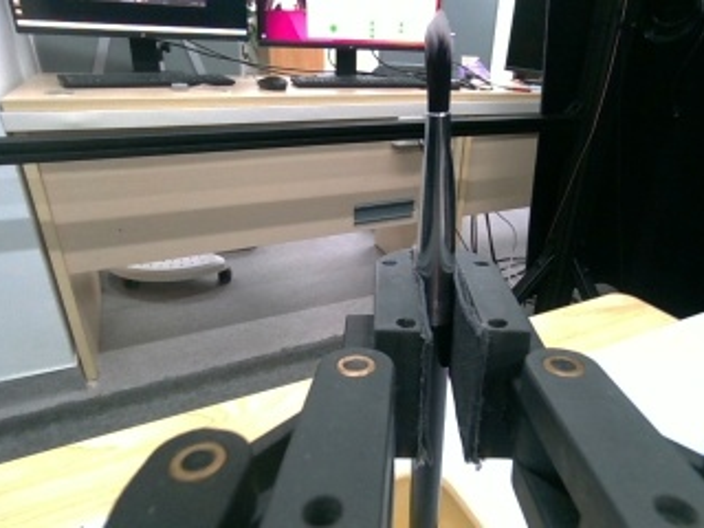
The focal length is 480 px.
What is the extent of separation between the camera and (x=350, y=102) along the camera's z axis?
1.270m

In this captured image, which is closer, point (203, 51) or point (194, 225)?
point (194, 225)

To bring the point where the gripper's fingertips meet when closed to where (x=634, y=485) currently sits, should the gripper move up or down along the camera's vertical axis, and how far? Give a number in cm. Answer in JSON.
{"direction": "down", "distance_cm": 1.7}

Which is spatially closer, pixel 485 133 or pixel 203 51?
pixel 485 133

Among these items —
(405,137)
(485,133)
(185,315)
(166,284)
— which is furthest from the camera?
(166,284)

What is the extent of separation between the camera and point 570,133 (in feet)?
4.201

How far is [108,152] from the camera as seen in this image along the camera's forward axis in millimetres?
871

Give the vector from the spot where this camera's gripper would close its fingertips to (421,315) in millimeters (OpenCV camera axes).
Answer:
(-5, 3, -27)

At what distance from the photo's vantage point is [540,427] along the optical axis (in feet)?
0.215

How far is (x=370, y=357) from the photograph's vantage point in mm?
73

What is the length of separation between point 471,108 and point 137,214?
0.951m

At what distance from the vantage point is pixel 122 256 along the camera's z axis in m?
1.284

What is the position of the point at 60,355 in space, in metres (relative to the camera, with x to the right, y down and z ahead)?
(-0.765, 0.240, 1.296)

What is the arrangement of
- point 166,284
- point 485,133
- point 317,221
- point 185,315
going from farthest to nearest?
point 166,284 → point 185,315 → point 317,221 → point 485,133

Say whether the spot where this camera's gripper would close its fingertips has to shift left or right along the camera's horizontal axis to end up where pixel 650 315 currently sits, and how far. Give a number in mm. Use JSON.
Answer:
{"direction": "right", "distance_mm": 327}

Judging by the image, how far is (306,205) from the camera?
1420 mm

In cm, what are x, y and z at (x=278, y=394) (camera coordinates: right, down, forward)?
(-6.3, 11.3, 41.4)

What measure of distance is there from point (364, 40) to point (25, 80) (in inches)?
39.02

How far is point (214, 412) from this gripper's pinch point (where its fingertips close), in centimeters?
33.0

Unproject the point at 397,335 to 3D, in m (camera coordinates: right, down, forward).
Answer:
(0.008, 0.012, 0.080)

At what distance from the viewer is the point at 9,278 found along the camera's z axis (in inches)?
45.68

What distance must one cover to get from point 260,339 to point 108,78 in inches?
34.33

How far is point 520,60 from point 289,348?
1.602 meters

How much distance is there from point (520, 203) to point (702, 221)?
0.613 meters

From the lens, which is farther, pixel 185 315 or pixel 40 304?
pixel 185 315

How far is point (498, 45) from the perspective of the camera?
2.896 metres

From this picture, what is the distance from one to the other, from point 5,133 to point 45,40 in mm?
826
